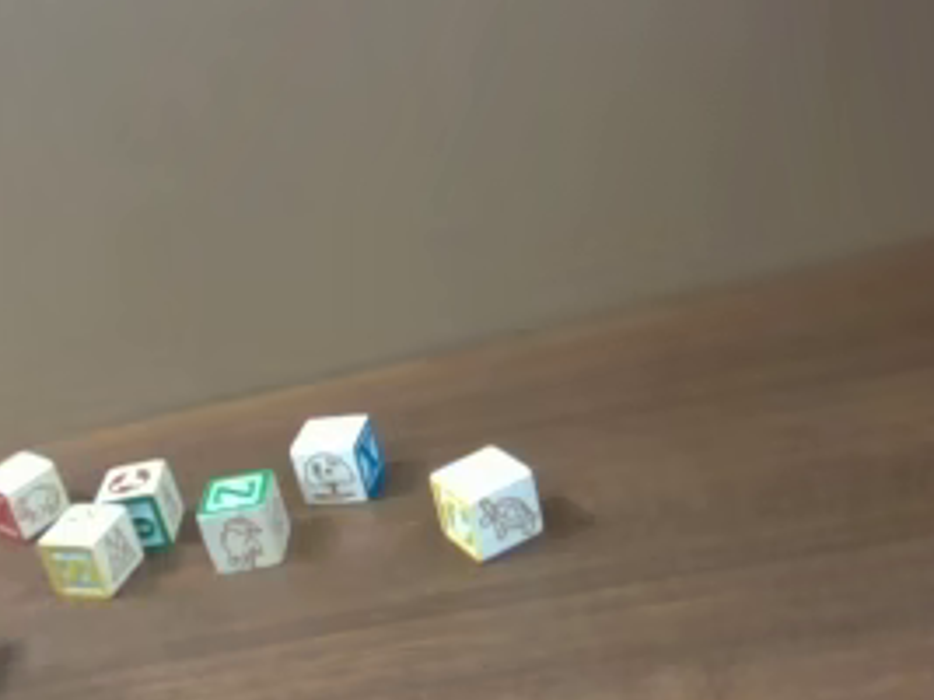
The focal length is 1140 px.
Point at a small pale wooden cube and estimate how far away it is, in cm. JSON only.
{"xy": [92, 554], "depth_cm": 48.5}
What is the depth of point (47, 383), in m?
0.656
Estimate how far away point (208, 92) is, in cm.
57.7
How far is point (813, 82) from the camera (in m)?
0.566
